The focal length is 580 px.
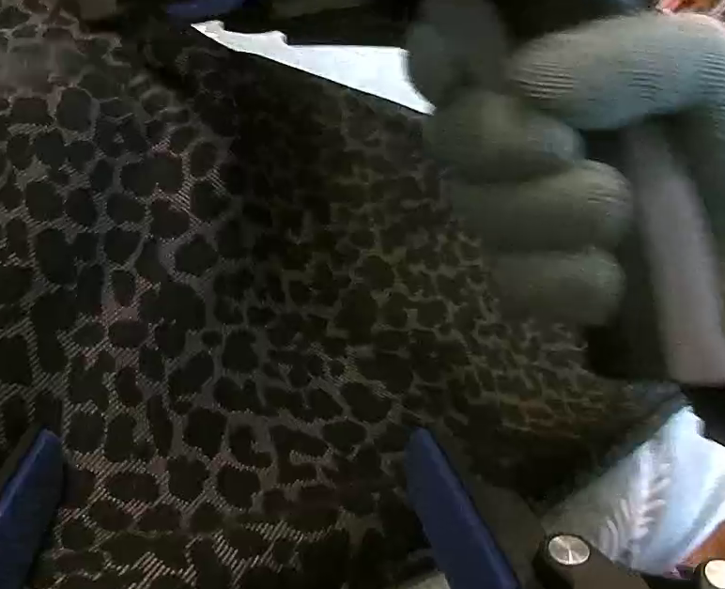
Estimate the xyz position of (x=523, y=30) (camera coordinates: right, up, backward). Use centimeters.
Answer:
(3.7, 5.5, -11.3)

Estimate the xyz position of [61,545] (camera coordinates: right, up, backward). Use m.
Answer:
(-0.055, -0.049, -0.093)

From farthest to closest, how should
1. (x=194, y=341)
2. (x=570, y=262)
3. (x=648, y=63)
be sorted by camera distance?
(x=194, y=341), (x=570, y=262), (x=648, y=63)

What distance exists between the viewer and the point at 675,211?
11.0 cm

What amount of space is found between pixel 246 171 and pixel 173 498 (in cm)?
10.0

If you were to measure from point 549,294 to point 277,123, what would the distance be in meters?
0.113

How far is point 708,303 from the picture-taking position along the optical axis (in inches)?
4.32

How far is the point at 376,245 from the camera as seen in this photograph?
0.637 feet

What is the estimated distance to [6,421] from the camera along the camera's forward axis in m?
0.100

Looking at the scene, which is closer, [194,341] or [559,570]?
[559,570]

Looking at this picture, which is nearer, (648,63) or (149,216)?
(648,63)

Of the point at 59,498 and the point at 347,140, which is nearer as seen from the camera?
the point at 59,498

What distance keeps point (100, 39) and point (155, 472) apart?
135 mm

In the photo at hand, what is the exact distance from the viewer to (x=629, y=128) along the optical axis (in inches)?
4.33

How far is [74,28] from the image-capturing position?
0.156 m

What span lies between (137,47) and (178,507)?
143 millimetres

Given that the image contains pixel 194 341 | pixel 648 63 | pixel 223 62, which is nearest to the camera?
pixel 648 63

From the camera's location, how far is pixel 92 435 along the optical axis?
4.37 inches

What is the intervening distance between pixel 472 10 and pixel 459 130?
2.8 centimetres

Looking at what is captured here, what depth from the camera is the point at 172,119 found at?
16.0cm

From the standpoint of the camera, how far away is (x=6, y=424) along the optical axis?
0.100m

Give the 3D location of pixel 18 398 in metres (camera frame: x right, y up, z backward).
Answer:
(-0.070, -0.022, -0.103)

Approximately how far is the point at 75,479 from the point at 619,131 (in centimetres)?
13.3
